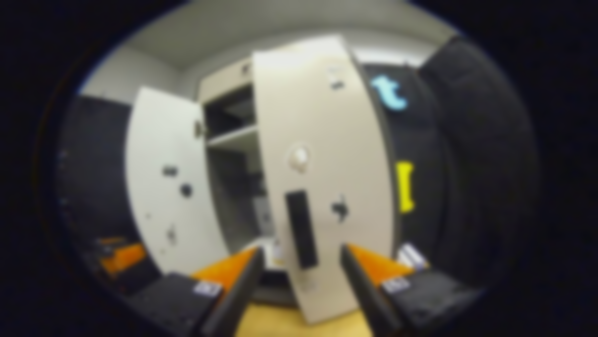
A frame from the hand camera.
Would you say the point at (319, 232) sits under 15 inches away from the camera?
yes

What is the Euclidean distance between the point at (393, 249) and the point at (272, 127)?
16 inches or so.

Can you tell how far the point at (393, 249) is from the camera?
I'd say 12 inches.

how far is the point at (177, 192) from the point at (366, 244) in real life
Estimated: 18 inches.

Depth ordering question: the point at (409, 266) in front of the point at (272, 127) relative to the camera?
no

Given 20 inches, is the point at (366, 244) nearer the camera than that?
yes

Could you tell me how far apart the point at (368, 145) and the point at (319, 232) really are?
Looks like 9 inches.

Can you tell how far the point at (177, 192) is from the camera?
The camera is 12 inches from the point at (177, 192).

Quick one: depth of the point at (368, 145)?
It's roughly 12 inches from the lens.

